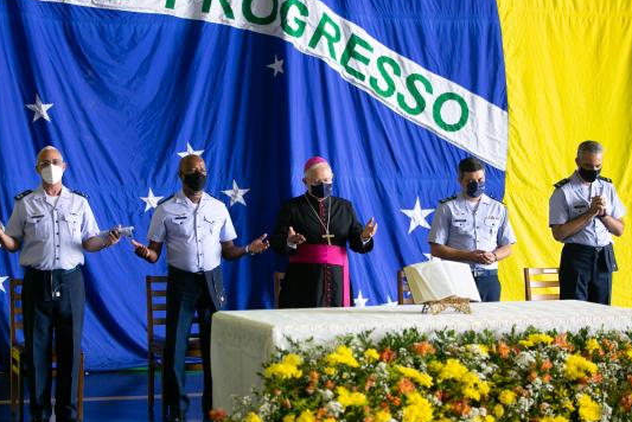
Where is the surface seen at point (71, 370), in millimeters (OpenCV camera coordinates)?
(-1173, 766, 9784)

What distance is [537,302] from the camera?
793cm

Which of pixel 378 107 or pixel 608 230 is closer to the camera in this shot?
pixel 608 230

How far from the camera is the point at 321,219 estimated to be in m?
9.96

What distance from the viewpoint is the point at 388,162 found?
13.9m

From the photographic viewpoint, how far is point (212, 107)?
1331cm

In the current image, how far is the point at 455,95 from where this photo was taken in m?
14.3

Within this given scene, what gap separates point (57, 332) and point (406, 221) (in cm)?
450

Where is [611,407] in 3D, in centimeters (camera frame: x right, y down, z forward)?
(92, 61, 636)

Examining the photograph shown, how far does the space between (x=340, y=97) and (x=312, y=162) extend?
12.2 feet

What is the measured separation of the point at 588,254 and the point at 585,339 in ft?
15.0

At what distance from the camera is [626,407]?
6332 millimetres

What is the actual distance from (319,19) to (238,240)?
1.58 metres

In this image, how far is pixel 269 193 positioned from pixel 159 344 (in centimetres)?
303

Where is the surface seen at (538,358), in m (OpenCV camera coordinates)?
(0.68, 0.45, 6.22)

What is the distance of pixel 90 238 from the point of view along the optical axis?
385 inches

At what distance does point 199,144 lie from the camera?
13.2 meters

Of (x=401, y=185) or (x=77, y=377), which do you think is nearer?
(x=77, y=377)

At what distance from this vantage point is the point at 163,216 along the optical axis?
10.2 m

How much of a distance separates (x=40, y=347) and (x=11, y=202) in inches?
118

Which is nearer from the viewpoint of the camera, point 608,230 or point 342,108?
point 608,230
